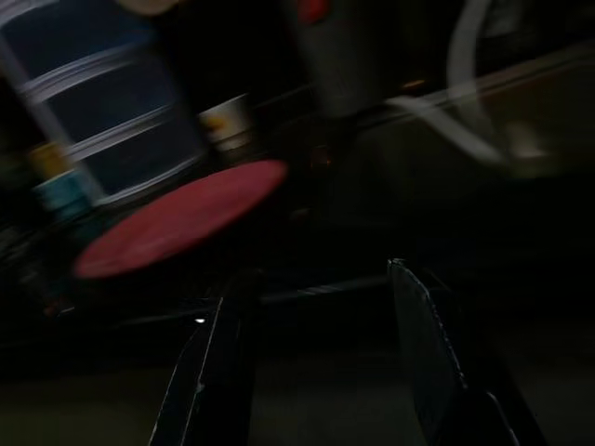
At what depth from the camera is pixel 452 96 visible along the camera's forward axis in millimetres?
556

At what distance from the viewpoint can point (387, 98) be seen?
1.884 feet

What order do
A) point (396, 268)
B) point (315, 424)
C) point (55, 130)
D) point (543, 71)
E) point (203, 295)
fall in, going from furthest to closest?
point (55, 130)
point (543, 71)
point (315, 424)
point (203, 295)
point (396, 268)

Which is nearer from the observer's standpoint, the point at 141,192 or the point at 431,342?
the point at 431,342

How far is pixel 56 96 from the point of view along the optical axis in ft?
1.959

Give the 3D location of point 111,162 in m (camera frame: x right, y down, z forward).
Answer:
(-0.317, -0.088, 0.642)

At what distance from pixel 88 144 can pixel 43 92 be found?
99 millimetres

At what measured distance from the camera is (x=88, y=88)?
606 millimetres

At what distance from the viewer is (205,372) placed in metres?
0.067

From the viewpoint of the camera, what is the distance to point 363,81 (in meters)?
0.555

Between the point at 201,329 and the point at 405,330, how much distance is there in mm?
49

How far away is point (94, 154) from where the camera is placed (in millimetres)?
633

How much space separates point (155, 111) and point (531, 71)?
0.574 metres

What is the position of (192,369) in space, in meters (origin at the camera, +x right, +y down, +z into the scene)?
(-0.019, 0.028, 0.068)

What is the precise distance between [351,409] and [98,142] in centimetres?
57.2

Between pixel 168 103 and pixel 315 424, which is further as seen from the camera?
pixel 168 103

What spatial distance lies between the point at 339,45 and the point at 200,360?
0.543 m

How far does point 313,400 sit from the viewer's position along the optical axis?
27.8cm

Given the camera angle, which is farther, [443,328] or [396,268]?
[396,268]

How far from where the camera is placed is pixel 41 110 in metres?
0.609

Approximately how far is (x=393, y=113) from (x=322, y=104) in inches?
4.57

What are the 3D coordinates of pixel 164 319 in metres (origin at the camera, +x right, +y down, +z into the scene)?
(-0.083, 0.066, 0.236)

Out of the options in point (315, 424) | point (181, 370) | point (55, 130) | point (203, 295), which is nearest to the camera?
point (181, 370)
